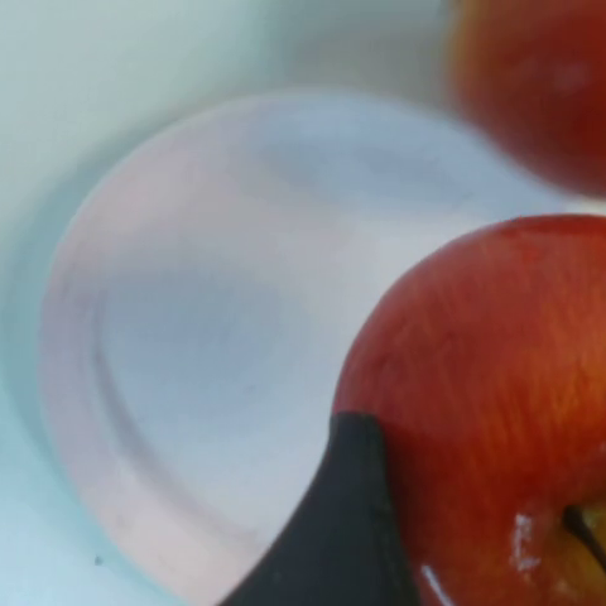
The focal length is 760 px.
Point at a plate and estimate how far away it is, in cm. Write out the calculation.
Location: (222, 270)
Edge pixels: (73, 483), (432, 110)
Size in the image = √((432 − 73)² + (483 − 110)²) = 518 px
Physical size ≈ 16.8 cm
Distance = focal length × physical size ÷ size in the image = 760 × 16.8 ÷ 518 = 24.6 cm
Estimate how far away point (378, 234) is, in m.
0.239
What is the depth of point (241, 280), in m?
0.250
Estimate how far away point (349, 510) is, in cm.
8.2
